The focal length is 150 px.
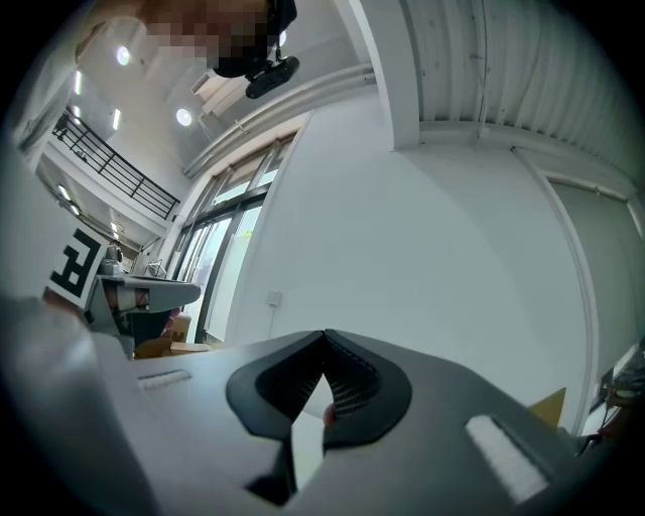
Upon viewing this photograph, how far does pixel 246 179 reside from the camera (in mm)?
2676

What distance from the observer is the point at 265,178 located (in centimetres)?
232.2

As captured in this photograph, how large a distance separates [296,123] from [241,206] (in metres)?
2.083

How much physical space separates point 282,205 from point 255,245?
0.388 metres

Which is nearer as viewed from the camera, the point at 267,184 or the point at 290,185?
the point at 290,185

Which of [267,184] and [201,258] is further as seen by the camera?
[201,258]

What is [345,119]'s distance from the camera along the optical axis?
149.0 centimetres

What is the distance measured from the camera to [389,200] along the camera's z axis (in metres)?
0.818

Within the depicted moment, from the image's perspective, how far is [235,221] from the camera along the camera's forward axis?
195.0cm

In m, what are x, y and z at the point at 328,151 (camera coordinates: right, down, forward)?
(0.036, -0.980, 1.267)

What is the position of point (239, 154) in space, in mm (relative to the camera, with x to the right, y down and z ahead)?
(-2160, -2585, 3168)

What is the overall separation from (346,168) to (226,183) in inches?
139.22

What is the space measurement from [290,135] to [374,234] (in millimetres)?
3276

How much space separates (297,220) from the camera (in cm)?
103.2

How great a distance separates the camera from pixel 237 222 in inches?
77.58

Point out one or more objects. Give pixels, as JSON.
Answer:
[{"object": "windows", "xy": [217, 273]}]

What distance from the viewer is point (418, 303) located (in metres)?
0.572

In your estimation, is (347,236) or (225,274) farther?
(225,274)
